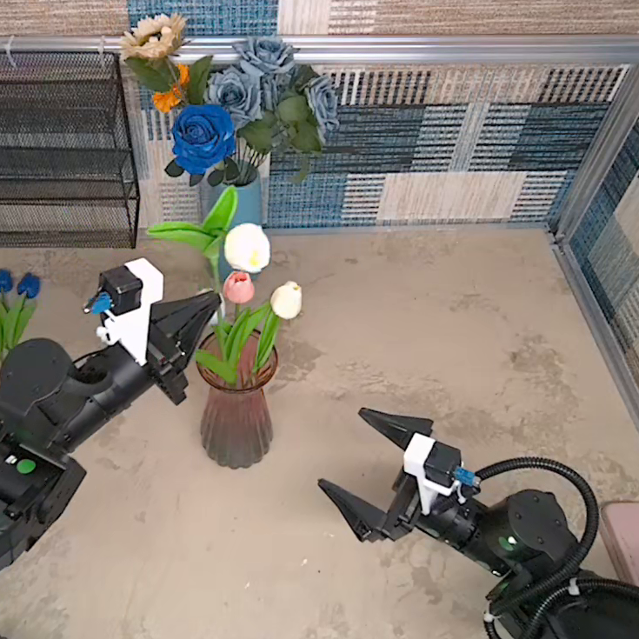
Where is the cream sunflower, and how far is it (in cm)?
(149, 49), 86.5 cm
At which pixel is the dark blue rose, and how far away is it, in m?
(204, 136), 0.717 m
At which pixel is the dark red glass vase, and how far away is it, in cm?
(236, 422), 96.1 cm
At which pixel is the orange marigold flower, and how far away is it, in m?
(165, 102), 0.959 m
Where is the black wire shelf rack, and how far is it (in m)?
(9, 150), 1.131 m
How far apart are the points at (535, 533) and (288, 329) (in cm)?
54.7
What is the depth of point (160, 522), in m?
0.90
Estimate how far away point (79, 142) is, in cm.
112.6
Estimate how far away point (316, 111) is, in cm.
89.8
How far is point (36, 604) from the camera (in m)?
0.82
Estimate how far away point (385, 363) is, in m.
1.05
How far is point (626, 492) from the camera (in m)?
0.92
